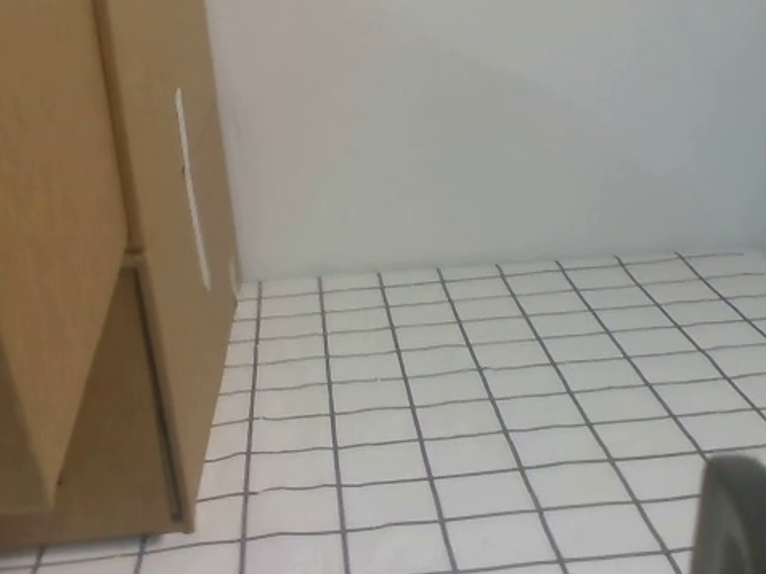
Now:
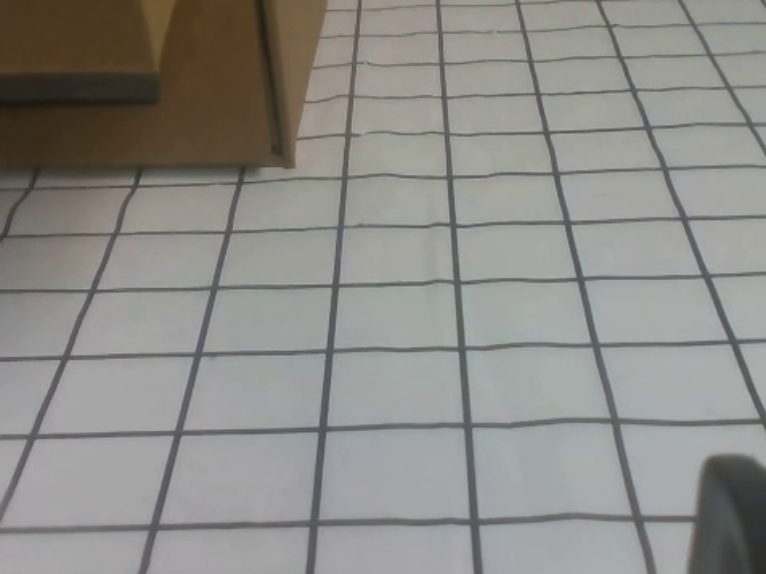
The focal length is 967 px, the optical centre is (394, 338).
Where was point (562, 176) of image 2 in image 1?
[448, 522]
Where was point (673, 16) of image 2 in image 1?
[535, 357]
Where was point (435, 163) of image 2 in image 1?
[330, 517]
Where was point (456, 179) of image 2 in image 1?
[350, 532]
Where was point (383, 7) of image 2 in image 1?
[277, 360]
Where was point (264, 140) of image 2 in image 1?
[163, 509]
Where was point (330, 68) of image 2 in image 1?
[228, 425]
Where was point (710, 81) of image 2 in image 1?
[572, 418]
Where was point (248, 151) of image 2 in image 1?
[148, 521]
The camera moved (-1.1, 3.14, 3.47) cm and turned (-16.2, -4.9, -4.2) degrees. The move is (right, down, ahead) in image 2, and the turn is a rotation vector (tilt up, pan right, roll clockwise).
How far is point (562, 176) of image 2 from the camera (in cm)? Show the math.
In image 1: (448, 522)
Lens distortion: small
With the camera's turn undone = (448, 522) rotated by (16.2, 4.9, 4.2) degrees = (527, 253)
Shift in y = 253 − 176 = 77 px
Pixels from centre = 253 − 338 = -85 px
Depth = (focal length × move down − pixels from centre × move ahead) ÷ shift = (967 × 3.14 − (-85) × 3.47) ÷ 77 = (3036.38 − (-294.95)) ÷ 77 = 3331.33 ÷ 77 = 43.3 cm
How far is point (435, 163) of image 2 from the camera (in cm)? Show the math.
In image 1: (330, 517)
Lens distortion: small
With the camera's turn undone = (330, 517) rotated by (16.2, 4.9, 4.2) degrees = (411, 239)
Shift in y = 239 − 163 = 76 px
Pixels from centre = 239 − 338 = -99 px
Depth = (focal length × move down − pixels from centre × move ahead) ÷ shift = (967 × 3.14 − (-99) × 3.47) ÷ 76 = (3036.38 − (-343.53)) ÷ 76 = 3379.91 ÷ 76 = 44.5 cm
